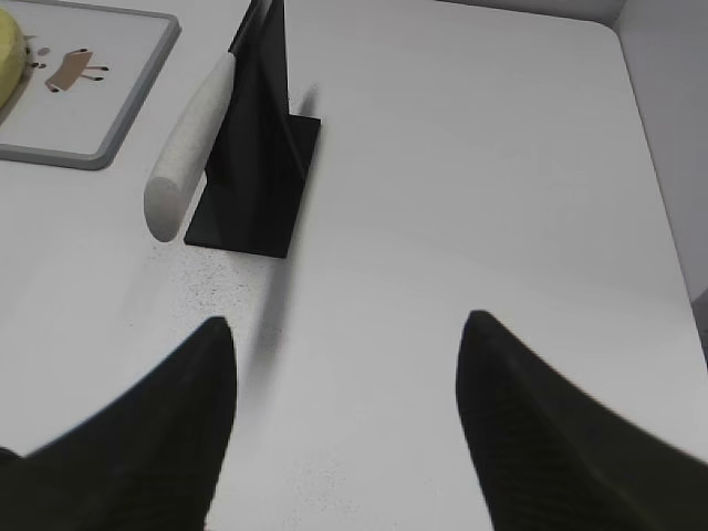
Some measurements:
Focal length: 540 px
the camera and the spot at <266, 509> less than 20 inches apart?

Yes

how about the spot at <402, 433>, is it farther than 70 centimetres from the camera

No

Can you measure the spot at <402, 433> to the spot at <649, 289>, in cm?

Approximately 22.2 centimetres.

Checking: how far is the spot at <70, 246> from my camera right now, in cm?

Looks like 41.0 centimetres.

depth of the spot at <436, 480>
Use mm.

It's 324 millimetres away.

